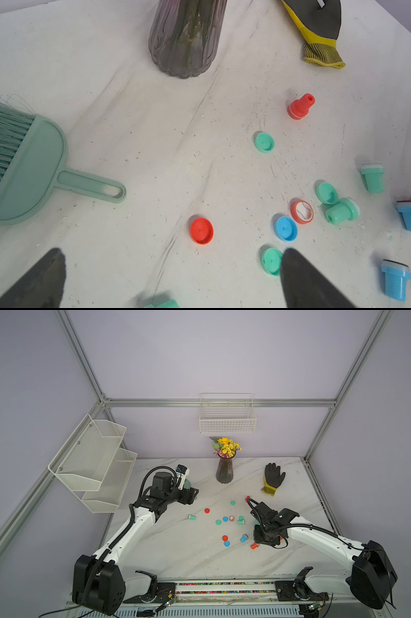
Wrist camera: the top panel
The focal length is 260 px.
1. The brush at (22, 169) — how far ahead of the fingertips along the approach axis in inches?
~6.7 inches.
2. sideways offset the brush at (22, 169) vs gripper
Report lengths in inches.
Left: 6.8 inches.
